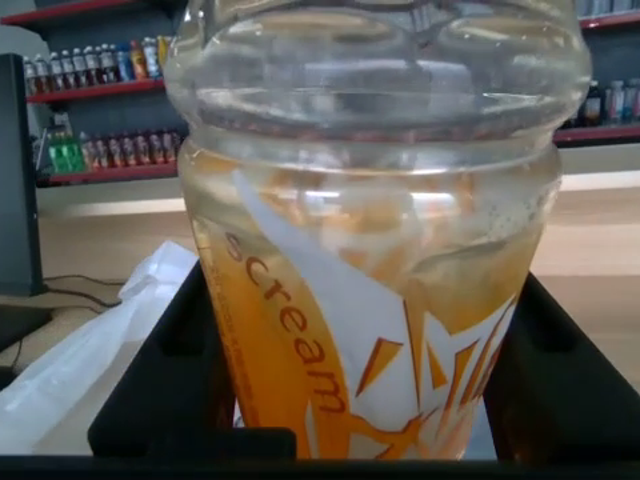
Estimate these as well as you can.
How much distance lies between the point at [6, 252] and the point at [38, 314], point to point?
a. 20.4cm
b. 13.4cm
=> a
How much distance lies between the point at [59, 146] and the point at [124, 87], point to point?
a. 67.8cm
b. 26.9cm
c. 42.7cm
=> c
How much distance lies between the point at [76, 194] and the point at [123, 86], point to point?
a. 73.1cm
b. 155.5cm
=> b
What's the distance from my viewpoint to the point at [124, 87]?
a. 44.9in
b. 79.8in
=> b
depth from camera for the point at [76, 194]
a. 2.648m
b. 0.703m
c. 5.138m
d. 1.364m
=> b
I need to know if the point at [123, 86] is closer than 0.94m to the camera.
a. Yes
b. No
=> b
